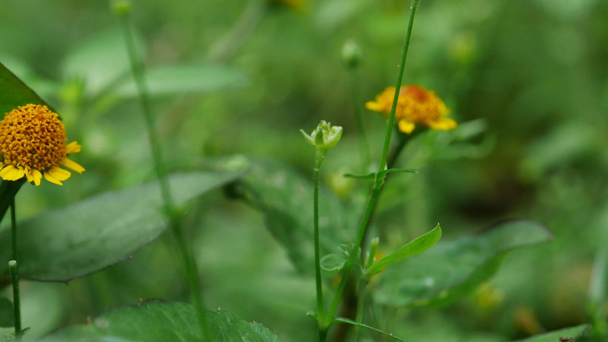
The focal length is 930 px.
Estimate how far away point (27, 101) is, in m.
0.125
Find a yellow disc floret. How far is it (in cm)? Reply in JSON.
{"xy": [414, 108], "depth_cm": 13.3}
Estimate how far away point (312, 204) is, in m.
0.145
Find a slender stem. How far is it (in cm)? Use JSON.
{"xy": [316, 239], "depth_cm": 11.2}
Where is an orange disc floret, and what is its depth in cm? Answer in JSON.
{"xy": [31, 138], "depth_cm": 11.7}
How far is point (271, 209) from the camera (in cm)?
14.0
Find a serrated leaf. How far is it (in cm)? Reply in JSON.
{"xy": [98, 228], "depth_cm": 12.6}
